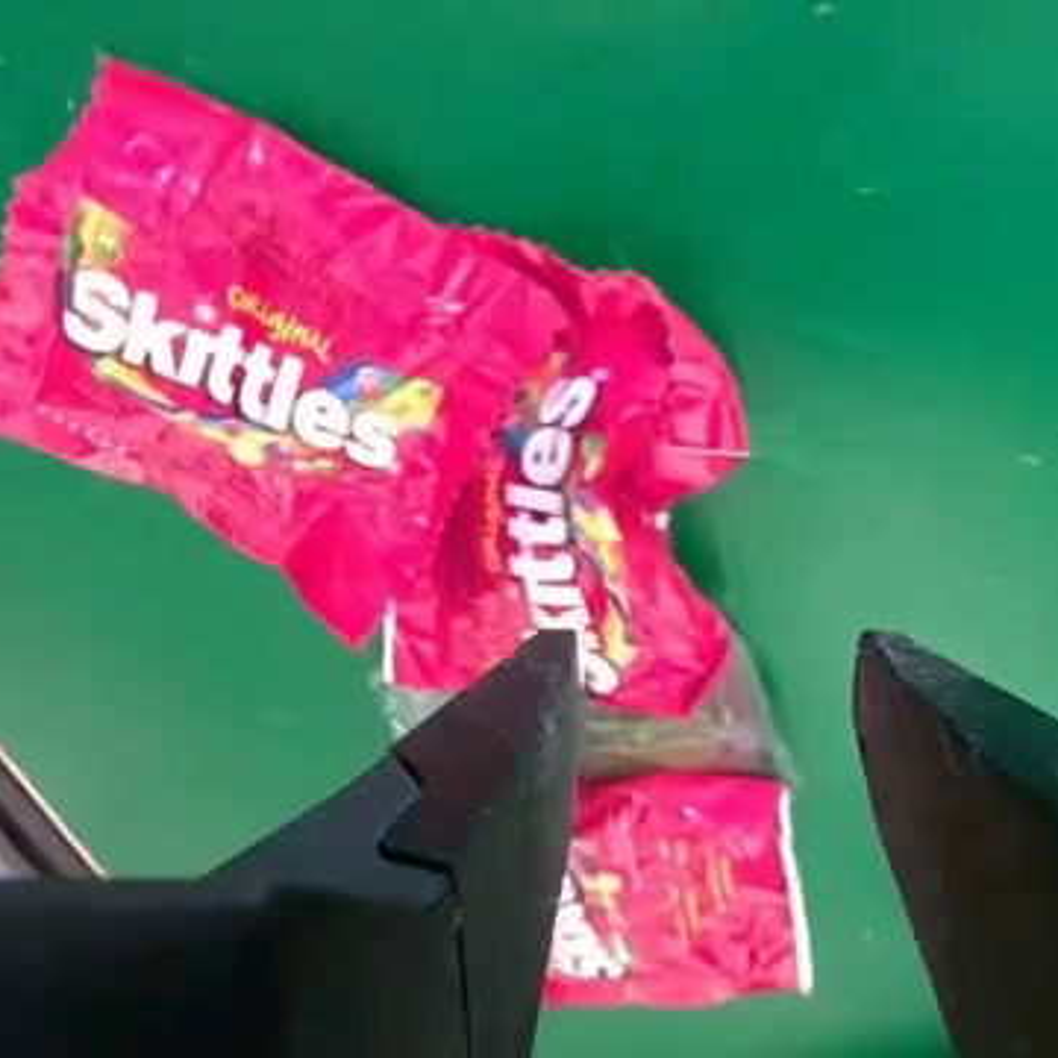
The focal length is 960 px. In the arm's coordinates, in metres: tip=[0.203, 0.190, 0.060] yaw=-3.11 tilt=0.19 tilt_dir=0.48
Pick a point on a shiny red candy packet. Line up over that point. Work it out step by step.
Shiny red candy packet: at (260, 342)
Spot straight below the gripper: (780, 475)
Gap right in the picture ≈ -0.086 m
Gap up in the picture ≈ 0.023 m
Picture right, in the arm's axes = (cos(yaw), sin(yaw)) = (cos(-3.11), sin(-3.11)) = (-1.000, -0.032)
Picture up, in the arm's axes = (-sin(yaw), cos(yaw)) = (0.032, -1.000)
Move = gap right × picture right + gap up × picture up = -0.086 × (-1.000, -0.032) + 0.023 × (0.032, -1.000) = (0.087, -0.020) m
New position = tip + move = (0.203, 0.190) + (0.087, -0.020) = (0.290, 0.170) m
Length of the move = √(0.087² + (-0.020)²) = 0.089 m
Lined up already (within 0.02 m)? 0.089 ≥ 0.02, so no
